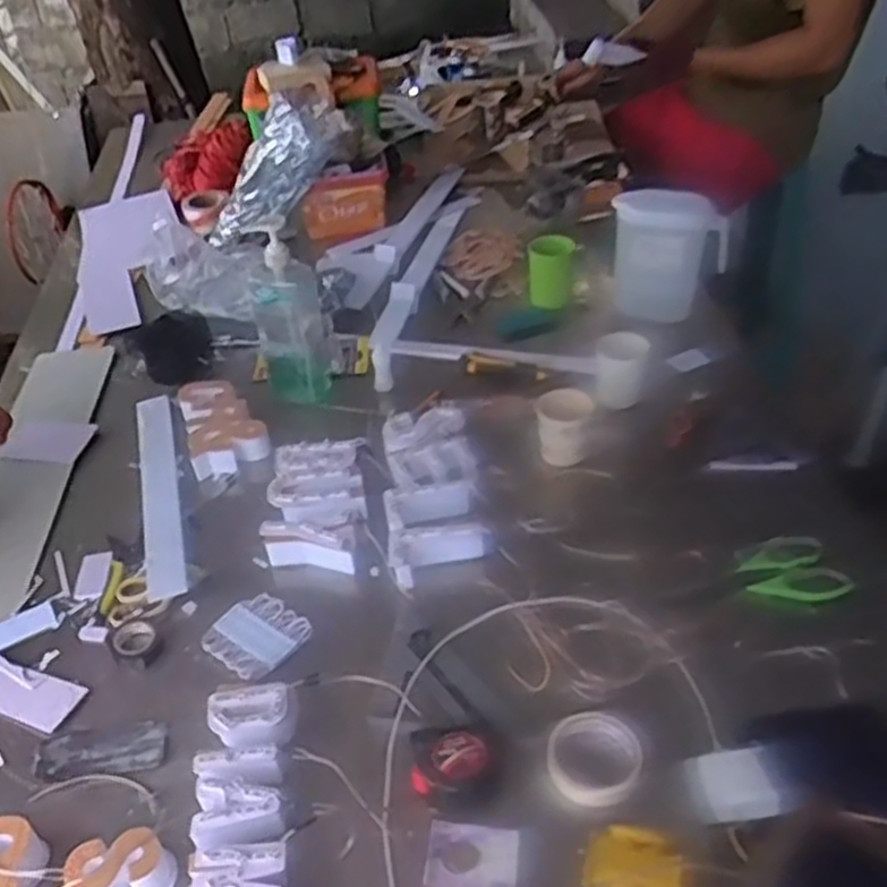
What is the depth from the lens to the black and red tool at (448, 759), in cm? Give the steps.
Edge pixels: (412, 763), (497, 763)
Real span parallel to the image plane ~ 8.3 cm
Apparent span = 497 - 412 = 85 px
Focal length ~ 860 px
Distance = focal length * real span / apparent span = 860 * 8.3 / 85 = 84.0 cm
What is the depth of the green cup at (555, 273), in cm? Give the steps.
Edge pixels: (552, 233), (552, 312)
Real span parallel to the image plane ~ 12.8 cm
Apparent span = 312 - 233 = 79 px
Distance = focal length * real span / apparent span = 860 * 12.8 / 79 = 139.3 cm
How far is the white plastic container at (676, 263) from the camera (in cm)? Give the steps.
Edge pixels: (668, 189), (668, 324)
Real span parallel to the image plane ~ 21.0 cm
Apparent span = 324 - 189 = 135 px
Distance = focal length * real span / apparent span = 860 * 21.0 / 135 = 133.8 cm
